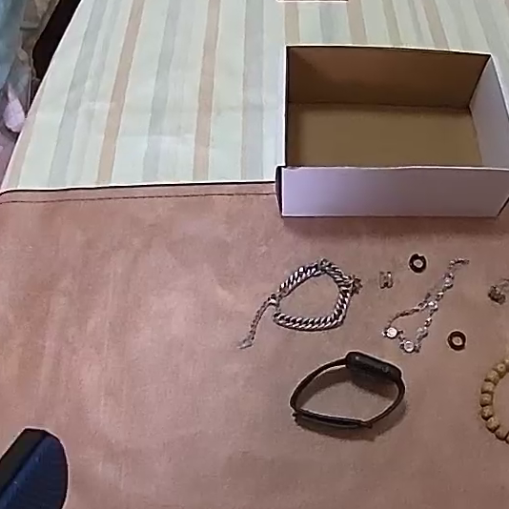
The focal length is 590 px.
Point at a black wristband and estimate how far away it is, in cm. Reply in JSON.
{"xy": [359, 366], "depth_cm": 37.7}
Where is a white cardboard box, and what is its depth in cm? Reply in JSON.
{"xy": [386, 130], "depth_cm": 49.4}
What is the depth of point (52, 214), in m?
0.452
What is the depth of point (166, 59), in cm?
52.6
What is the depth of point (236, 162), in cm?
47.7
